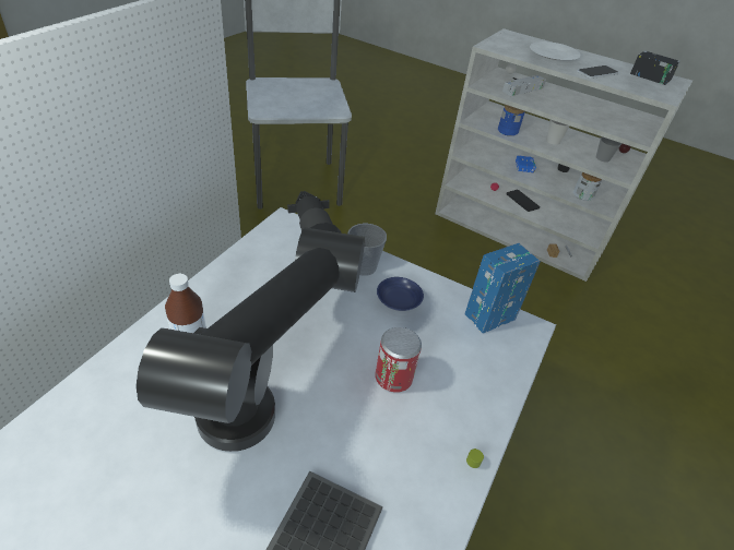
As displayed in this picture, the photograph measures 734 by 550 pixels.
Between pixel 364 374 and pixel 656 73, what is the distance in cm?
162.5

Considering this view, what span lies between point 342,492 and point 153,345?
39.1 centimetres

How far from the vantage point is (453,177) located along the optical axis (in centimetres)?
249.4

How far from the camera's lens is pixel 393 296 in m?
1.185

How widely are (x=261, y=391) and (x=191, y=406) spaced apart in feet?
0.650

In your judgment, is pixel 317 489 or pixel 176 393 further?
pixel 317 489

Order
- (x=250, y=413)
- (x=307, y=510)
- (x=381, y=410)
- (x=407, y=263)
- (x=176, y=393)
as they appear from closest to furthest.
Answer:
(x=176, y=393) → (x=307, y=510) → (x=250, y=413) → (x=381, y=410) → (x=407, y=263)

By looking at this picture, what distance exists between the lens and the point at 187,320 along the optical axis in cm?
90.8

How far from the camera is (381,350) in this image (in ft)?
3.114

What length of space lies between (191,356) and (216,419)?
0.088 m

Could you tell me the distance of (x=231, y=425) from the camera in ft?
2.861

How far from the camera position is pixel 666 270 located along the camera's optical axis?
2407mm

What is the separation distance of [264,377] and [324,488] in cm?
20.0

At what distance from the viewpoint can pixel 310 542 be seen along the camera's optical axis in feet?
2.524

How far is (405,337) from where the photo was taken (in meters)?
0.957

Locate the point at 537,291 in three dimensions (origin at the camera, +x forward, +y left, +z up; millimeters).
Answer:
(2218, -711, -72)

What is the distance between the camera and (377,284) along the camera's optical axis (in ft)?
3.985

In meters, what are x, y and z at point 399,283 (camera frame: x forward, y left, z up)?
(1.206, -0.073, -0.019)

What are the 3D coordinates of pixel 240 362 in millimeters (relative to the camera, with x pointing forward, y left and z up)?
(669, 162, -113)

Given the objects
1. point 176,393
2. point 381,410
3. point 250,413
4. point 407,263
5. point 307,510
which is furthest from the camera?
point 407,263

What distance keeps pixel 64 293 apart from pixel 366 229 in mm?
662

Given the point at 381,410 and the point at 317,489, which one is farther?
the point at 381,410
